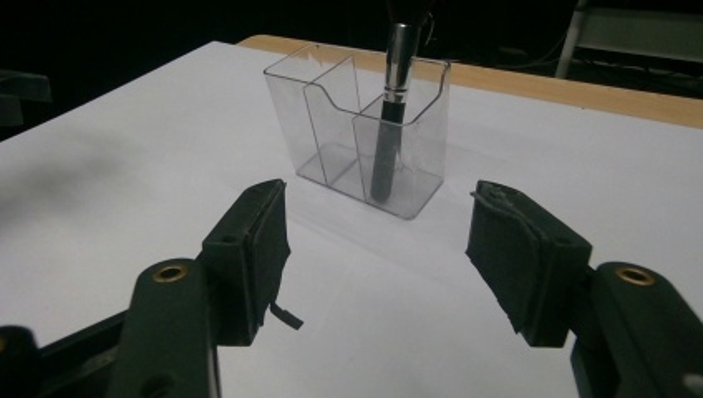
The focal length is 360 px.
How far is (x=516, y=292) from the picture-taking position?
0.270 feet

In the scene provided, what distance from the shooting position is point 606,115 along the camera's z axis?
34.1 cm

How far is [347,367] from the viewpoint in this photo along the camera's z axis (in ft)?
0.670

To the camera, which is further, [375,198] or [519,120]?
[519,120]

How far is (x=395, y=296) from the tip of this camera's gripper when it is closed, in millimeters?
133

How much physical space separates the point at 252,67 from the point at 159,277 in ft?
1.738

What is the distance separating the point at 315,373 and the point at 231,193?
0.188 meters

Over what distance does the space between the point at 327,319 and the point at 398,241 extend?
3.02 inches

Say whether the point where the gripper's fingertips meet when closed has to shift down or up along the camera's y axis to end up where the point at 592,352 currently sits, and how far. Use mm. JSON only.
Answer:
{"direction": "down", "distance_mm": 21}

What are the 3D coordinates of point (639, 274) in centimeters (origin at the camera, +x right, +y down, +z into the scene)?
(5.5, 1.4, 6.8)

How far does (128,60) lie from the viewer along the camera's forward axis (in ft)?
2.546

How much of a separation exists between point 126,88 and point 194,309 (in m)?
0.603

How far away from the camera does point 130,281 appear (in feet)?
0.889

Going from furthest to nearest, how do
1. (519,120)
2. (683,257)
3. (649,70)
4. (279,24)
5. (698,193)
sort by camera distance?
(649,70) > (279,24) > (519,120) > (698,193) > (683,257)

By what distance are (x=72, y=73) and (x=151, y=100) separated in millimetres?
355

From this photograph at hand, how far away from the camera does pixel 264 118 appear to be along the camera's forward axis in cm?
42.4

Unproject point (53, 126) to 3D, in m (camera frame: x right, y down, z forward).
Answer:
(-0.397, -0.098, 0.478)

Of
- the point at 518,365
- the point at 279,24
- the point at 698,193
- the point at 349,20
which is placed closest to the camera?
the point at 518,365

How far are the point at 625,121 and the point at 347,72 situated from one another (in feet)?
0.865

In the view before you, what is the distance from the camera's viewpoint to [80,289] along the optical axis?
0.890ft

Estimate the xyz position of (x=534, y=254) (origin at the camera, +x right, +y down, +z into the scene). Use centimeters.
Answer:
(3.9, 1.1, 7.5)

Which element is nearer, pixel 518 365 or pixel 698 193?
pixel 518 365

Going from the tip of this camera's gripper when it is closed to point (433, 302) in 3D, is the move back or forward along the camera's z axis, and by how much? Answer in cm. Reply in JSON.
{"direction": "forward", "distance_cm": 11.3}

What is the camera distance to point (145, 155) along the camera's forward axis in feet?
1.309

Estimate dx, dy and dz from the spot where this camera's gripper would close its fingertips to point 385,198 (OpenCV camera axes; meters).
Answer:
(0.018, -0.010, 0.161)

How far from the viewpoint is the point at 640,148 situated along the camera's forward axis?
302 millimetres
